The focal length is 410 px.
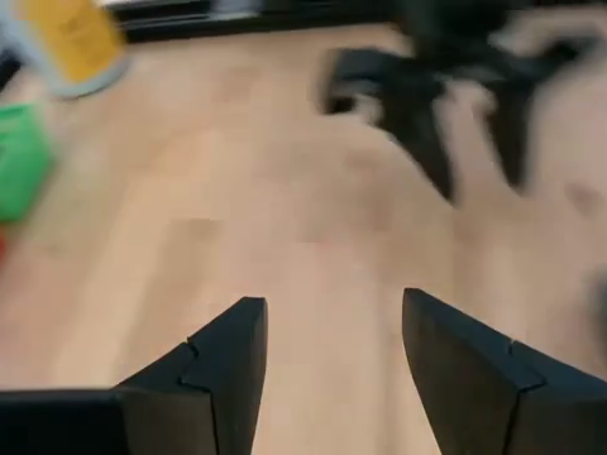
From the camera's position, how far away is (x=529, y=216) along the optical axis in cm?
31.3

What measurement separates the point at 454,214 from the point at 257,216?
0.160 metres

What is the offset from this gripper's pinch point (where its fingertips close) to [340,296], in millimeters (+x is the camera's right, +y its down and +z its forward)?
(19, 29, 187)

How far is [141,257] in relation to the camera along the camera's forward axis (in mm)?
341

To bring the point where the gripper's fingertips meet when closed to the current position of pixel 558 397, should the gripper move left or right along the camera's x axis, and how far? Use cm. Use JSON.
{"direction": "right", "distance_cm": 2.7}

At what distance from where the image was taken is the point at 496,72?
0.256 metres

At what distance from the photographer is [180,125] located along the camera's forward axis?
43.2cm

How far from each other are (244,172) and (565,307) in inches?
10.73

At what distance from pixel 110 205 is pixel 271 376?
8.95 inches

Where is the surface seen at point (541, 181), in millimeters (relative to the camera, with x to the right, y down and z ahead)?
(190, -37, 329)

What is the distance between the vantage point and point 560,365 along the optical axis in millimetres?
66

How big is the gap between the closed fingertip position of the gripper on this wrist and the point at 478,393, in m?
0.046

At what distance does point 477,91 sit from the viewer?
1.305 feet

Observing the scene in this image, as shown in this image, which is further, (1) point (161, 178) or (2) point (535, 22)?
(2) point (535, 22)

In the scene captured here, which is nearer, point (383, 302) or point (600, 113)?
point (383, 302)

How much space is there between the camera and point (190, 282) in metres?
0.321

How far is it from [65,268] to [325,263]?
0.224 meters

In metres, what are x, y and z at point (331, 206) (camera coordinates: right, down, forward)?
(0.023, -0.017, 0.343)

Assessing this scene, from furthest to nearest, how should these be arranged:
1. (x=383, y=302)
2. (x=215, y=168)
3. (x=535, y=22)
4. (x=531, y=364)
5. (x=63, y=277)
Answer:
(x=535, y=22) > (x=215, y=168) > (x=63, y=277) > (x=383, y=302) > (x=531, y=364)

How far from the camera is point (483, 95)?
1.294ft

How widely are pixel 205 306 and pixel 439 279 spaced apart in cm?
17.3

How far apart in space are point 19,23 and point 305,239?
1.231 feet

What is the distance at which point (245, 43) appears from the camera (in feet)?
1.651

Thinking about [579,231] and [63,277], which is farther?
[63,277]

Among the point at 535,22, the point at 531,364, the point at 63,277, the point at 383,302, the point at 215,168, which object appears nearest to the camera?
the point at 531,364

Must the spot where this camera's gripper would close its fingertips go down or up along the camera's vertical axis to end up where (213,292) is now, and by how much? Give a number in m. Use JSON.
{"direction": "down", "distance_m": 0.030}

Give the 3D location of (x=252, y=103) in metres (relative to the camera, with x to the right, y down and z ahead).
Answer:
(-0.055, -0.132, 0.435)
